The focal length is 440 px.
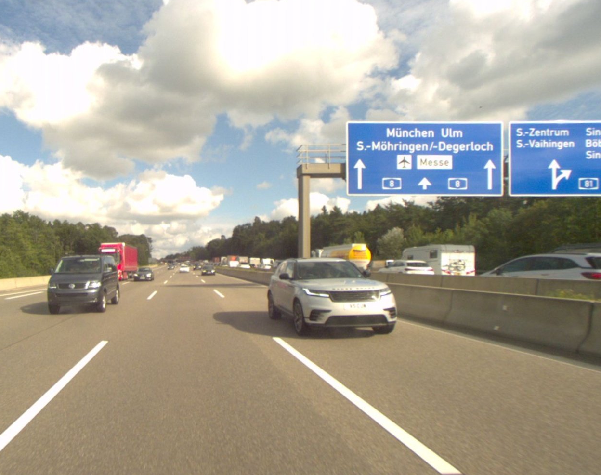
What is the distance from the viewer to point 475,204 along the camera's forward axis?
9130 centimetres

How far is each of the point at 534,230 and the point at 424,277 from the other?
1707 inches

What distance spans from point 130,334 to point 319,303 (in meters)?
4.77

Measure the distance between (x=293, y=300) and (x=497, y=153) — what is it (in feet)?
72.3

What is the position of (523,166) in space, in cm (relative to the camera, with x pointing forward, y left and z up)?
(2986, -1190, 389)

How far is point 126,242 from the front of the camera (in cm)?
4438

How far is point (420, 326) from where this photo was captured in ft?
38.5

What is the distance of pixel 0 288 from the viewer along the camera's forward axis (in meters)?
25.8

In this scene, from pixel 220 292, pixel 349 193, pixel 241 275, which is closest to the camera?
pixel 220 292

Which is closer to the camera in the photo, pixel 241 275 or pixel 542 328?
pixel 542 328

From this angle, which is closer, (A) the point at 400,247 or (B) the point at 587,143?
(B) the point at 587,143

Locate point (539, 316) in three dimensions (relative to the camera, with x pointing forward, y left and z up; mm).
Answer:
(9060, -3960, -1436)

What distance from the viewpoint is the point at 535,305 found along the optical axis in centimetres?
922

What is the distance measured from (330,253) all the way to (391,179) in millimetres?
26034

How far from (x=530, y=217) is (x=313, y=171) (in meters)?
36.8

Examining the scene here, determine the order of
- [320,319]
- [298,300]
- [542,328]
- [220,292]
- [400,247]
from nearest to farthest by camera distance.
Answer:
[542,328]
[298,300]
[320,319]
[220,292]
[400,247]

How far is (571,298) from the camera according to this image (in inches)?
402

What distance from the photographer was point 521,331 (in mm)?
9381

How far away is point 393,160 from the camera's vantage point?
27903 millimetres

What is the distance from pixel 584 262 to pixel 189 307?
37.1ft

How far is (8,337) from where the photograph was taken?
29.6 feet

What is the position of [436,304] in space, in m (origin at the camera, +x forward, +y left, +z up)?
(12.13, -3.13, -1.73)

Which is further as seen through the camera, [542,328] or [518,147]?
[518,147]
